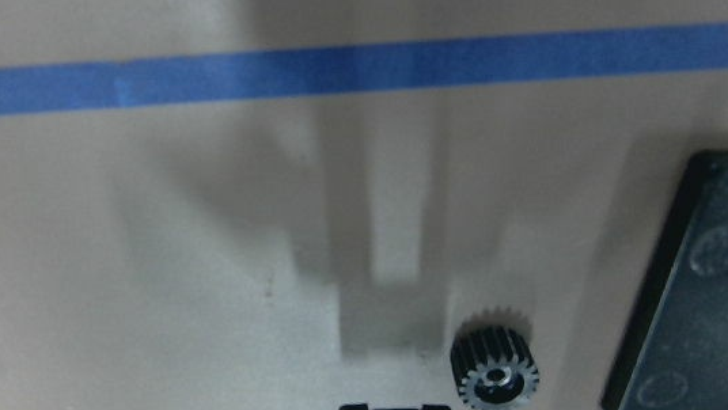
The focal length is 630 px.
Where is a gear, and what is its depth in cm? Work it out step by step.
Location: (495, 368)
Opposite edges: (454, 373), (530, 352)
Size in the image = sqrt((530 - 454)^2 + (373 - 352)^2) = 79 px
Real size ≈ 2.0 cm
Distance from the camera = focal length * real size / size in the image = 630 * 2.0 / 79 = 15.9 cm
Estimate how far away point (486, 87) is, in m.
0.132
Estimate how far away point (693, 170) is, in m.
0.141
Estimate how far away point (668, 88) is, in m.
0.135
